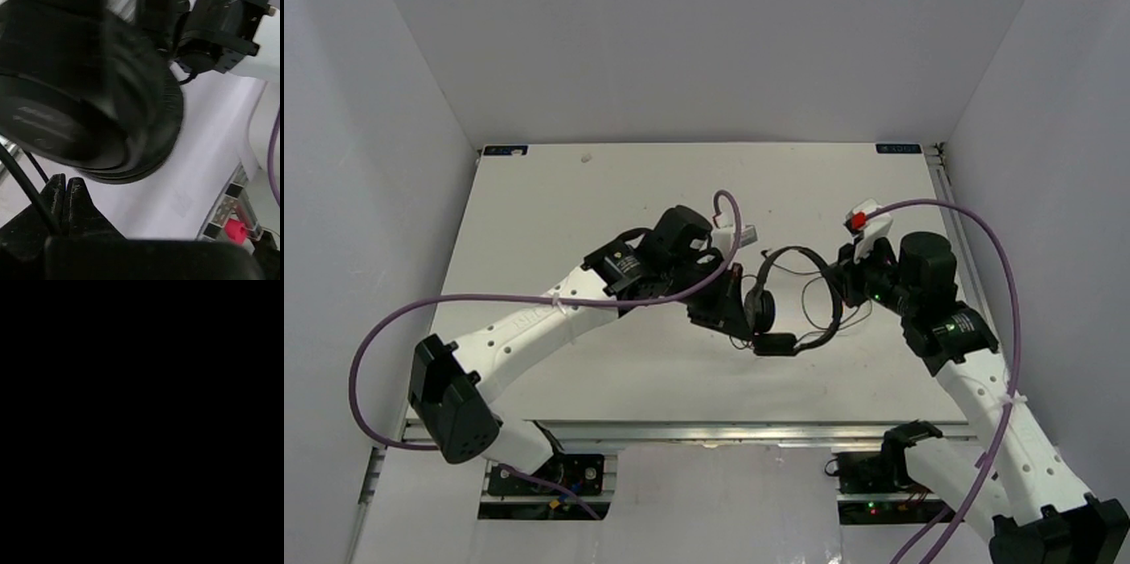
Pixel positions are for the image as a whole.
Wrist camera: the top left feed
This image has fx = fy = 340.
[request] Is the spot at (226, 234) nearer the camera than the spot at (37, 211), or is it the reverse?
[reply] The spot at (37, 211).
[request] Is the earcups at (71, 94) nearer the camera than the spot at (253, 234), or is it the reverse?
[reply] The earcups at (71, 94).
[request] Is the spot at (48, 40) nearer the camera than the spot at (196, 28), or is it the reverse?
[reply] The spot at (48, 40).
[request] Is the spot at (228, 188) nearer the camera than the spot at (2, 104), or is it the reverse?
[reply] The spot at (2, 104).
[request] how far is the earcups at (71, 94) from the spot at (2, 104) in real life
[reply] 2.4 centimetres.
[request] I'm wondering how far the spot at (228, 188) is from the spot at (37, 211).
[reply] 76.2 centimetres.
